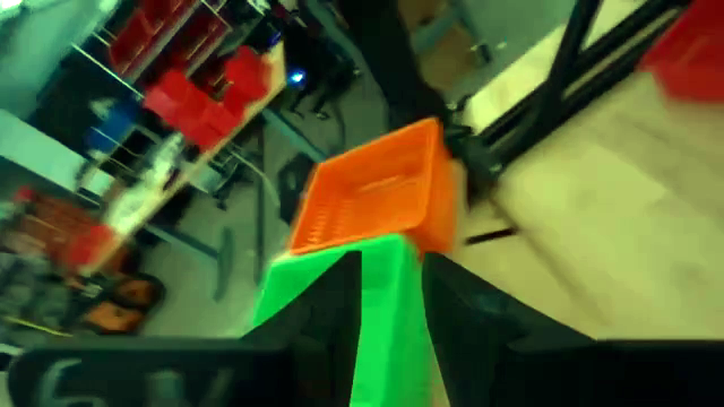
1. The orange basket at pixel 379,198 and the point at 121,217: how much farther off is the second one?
About 1.9 metres
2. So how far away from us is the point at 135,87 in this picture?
About 3.6 metres
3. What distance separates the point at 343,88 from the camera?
About 3.2 metres
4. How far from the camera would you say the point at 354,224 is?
About 0.4 metres
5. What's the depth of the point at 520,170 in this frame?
About 0.5 metres
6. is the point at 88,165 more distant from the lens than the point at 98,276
Yep
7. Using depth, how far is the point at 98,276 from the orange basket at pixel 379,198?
About 3.5 metres
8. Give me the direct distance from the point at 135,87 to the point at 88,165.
About 0.9 metres
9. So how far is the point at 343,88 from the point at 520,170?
About 2.9 metres
